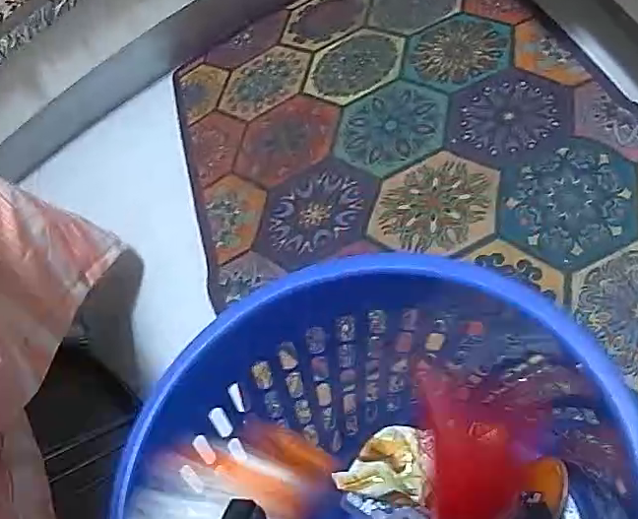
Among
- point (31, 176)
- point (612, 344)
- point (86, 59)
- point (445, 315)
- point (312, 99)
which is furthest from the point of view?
point (31, 176)

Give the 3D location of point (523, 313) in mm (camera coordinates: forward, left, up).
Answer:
(235, -82, -21)

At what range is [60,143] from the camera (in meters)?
0.932

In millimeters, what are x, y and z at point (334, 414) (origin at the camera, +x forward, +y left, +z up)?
(381, -9, -99)

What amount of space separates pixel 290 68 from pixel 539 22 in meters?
0.322

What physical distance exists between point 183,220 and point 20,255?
0.242m

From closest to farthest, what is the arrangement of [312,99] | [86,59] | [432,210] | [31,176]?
1. [432,210]
2. [312,99]
3. [86,59]
4. [31,176]

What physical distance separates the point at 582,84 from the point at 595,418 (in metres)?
0.465

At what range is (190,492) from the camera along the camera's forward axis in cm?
31.1

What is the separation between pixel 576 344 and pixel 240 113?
0.640 meters

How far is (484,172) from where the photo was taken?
57.6cm

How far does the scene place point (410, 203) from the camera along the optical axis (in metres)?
0.596

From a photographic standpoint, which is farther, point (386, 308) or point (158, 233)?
point (158, 233)

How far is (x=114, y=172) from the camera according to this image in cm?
84.7

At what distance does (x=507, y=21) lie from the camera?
0.671 metres

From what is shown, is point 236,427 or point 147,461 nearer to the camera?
point 147,461

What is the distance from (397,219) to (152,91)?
1.696ft

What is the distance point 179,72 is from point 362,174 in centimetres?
42.2

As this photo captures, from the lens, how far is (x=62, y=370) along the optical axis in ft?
2.001

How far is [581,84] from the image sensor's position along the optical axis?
0.582 meters

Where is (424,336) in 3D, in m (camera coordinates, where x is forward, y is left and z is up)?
(0.313, -0.055, -0.040)

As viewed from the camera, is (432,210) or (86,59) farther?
(86,59)

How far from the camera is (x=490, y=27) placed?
676mm
